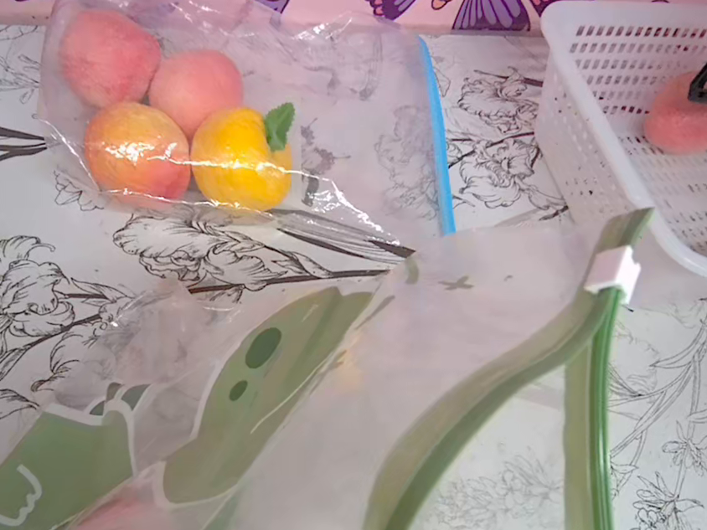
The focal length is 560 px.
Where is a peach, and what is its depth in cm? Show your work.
Pixel: (194, 81)
Opposite edges: (174, 55), (211, 113)
Span in the image = sqrt((211 - 174)^2 + (113 - 55)^2) = 69 px
Real span ≈ 5.2 cm
Distance from the camera = focal length * real span / span in the image = 560 * 5.2 / 69 = 42.2 cm
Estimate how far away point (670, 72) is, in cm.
54.7
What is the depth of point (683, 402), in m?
0.439
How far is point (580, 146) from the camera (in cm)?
45.6
